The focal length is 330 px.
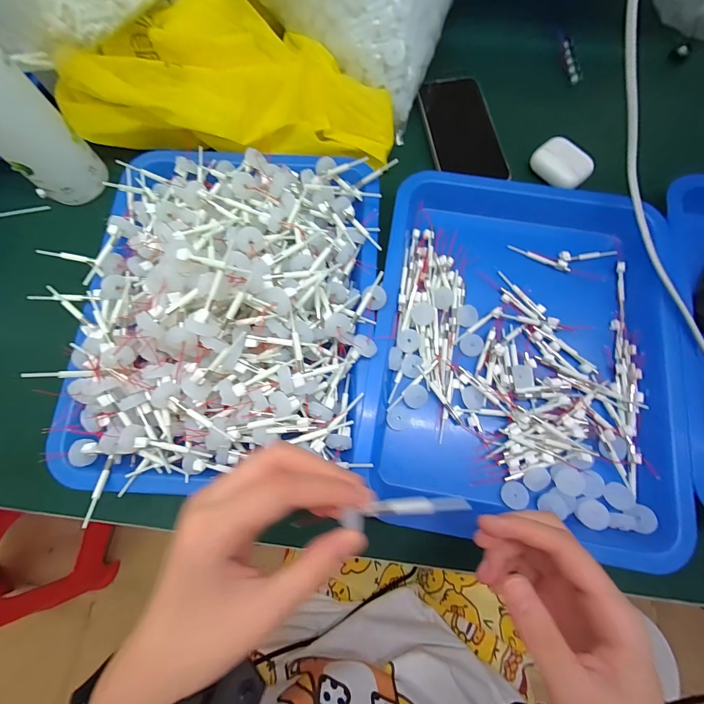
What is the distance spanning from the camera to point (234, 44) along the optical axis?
31.4 cm

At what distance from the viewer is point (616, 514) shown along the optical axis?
0.274 m

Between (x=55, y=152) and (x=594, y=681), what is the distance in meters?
0.548

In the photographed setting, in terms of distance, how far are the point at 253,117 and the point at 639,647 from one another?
1.565 feet

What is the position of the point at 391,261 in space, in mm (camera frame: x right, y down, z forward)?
(37, -85, 312)

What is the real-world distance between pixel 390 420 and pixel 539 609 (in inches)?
6.26

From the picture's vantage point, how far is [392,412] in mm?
298

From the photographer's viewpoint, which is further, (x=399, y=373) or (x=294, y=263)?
(x=399, y=373)

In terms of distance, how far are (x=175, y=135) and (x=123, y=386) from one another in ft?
0.931

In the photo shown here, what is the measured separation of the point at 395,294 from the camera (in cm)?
30.3

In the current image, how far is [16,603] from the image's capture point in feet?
2.241

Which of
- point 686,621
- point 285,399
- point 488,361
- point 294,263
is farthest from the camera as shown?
point 686,621

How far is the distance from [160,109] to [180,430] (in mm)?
303

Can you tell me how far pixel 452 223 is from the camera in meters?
0.344

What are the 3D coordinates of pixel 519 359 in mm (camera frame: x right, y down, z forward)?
(155, 7, 308)

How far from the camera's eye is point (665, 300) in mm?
292

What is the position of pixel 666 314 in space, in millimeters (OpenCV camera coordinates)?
(277, -33, 292)

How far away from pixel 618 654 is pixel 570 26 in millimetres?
618

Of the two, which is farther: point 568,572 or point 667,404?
point 667,404

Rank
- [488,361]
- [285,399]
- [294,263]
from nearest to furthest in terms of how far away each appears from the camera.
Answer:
[285,399], [294,263], [488,361]

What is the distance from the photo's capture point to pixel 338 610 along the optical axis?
401 millimetres

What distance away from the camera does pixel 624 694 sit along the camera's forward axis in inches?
5.98

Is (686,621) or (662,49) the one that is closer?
(662,49)
